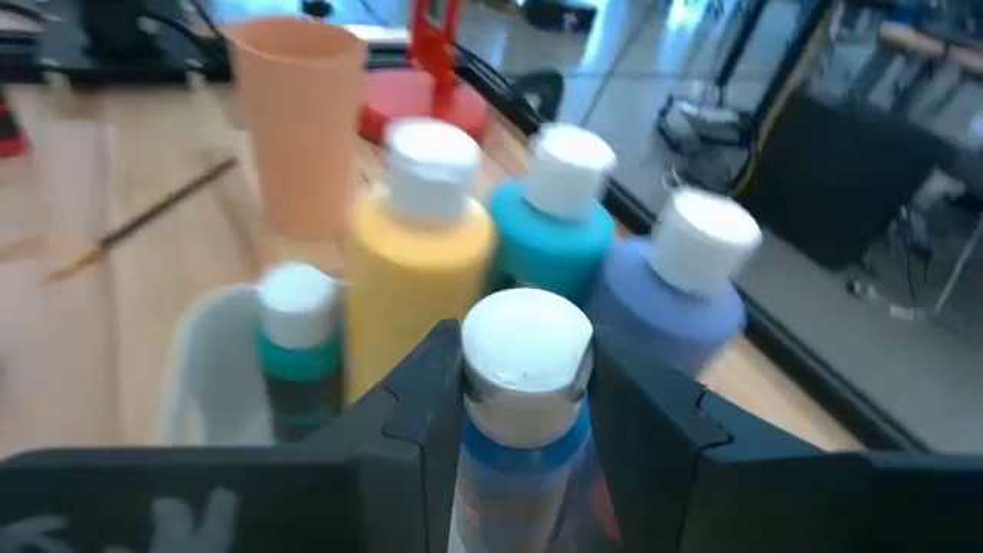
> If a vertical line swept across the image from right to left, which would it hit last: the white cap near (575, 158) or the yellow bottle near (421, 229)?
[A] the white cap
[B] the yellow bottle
[B]
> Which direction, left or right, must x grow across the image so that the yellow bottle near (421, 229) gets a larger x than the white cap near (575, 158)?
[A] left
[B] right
[A]
